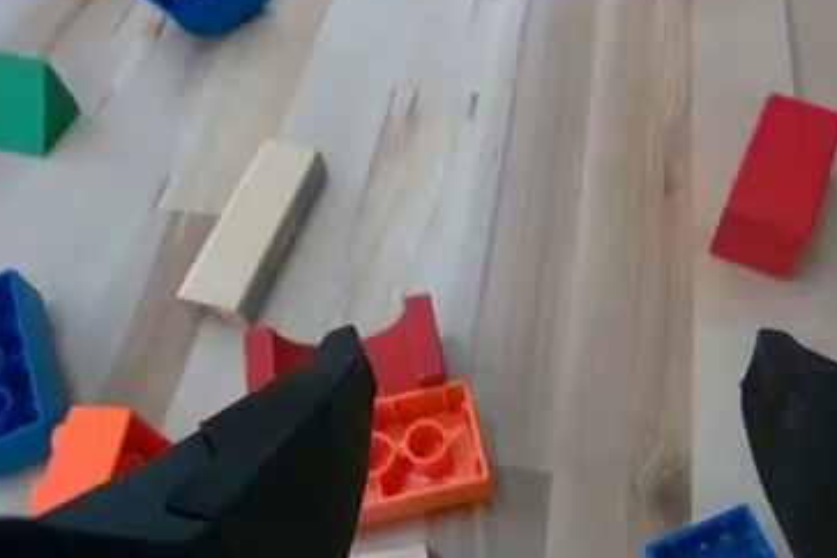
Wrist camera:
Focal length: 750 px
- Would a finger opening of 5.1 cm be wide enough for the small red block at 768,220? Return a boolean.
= true
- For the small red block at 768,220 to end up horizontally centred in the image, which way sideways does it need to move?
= left
